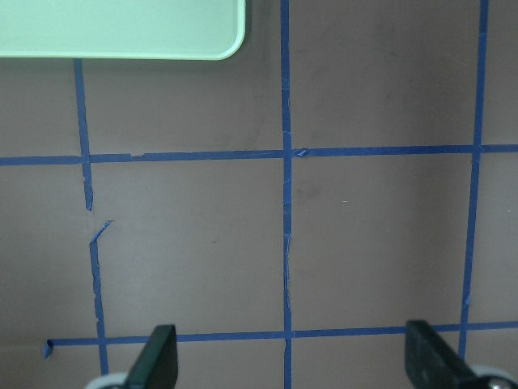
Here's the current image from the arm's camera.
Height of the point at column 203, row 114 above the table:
0.0 inches
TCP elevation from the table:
12.4 inches
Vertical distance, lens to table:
18.2 inches
